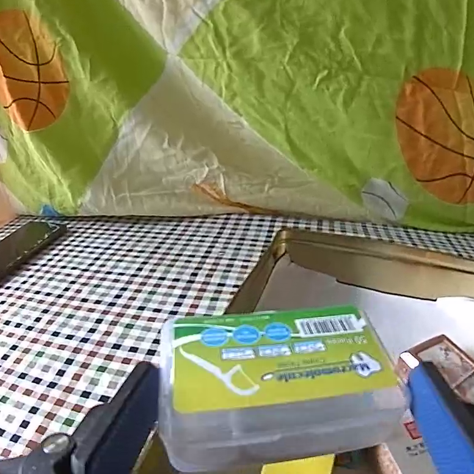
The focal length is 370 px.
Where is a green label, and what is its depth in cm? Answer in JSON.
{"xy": [277, 388], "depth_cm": 10.5}
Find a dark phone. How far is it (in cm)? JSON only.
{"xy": [8, 257], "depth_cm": 32.7}
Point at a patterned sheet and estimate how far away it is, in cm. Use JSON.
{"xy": [326, 34], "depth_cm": 32.6}
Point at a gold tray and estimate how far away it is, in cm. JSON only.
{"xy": [393, 257], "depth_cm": 30.2}
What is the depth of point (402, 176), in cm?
40.7
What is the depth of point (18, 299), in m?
0.276
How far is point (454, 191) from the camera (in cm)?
41.1
